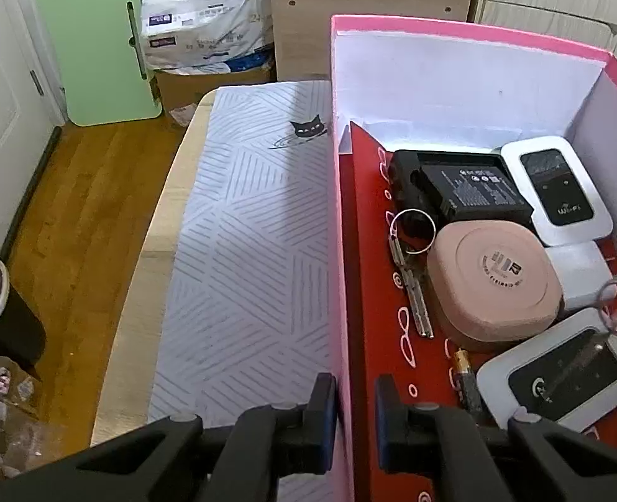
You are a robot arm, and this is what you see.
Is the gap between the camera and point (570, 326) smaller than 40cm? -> Yes.
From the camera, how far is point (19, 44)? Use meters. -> 1.207m.
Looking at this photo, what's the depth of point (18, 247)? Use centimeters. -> 123.2cm.
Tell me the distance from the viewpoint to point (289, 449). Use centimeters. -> 9.1cm.
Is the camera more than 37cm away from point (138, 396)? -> No.
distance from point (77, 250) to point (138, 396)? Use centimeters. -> 112.8cm.
